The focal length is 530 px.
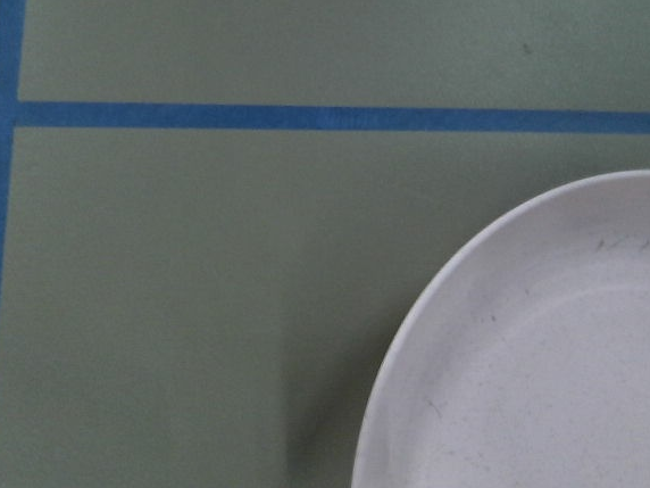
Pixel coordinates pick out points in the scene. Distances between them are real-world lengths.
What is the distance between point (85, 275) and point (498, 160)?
0.16m

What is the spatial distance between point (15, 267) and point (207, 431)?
3.41 inches

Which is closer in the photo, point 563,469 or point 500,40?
point 563,469

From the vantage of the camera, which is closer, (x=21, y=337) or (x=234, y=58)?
(x=21, y=337)

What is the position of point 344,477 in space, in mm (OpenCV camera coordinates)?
(7, 80, 184)

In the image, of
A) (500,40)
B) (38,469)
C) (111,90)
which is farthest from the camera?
(500,40)

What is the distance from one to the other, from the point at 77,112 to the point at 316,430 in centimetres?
14.3

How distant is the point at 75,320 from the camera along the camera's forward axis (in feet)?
0.59

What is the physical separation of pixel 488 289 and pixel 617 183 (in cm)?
5.6

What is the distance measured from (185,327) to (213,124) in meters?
0.07

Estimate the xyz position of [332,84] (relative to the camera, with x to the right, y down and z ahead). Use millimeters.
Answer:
(3, -62, 206)

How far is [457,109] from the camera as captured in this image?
21.1 cm

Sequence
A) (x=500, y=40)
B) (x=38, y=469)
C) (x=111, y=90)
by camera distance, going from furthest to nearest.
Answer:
1. (x=500, y=40)
2. (x=111, y=90)
3. (x=38, y=469)

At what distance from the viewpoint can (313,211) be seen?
7.74 inches

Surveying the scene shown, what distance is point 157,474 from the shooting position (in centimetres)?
17.6

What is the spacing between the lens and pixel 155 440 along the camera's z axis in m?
0.18

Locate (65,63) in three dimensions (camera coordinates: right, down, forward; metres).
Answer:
(-0.096, -0.067, 0.193)

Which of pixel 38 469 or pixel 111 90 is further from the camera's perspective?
pixel 111 90

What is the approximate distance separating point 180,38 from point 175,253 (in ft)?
0.27

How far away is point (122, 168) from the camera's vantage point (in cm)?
19.0

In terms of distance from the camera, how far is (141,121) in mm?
193

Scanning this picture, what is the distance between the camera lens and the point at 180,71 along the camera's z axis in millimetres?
198

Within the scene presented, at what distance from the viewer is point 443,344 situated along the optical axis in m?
0.17
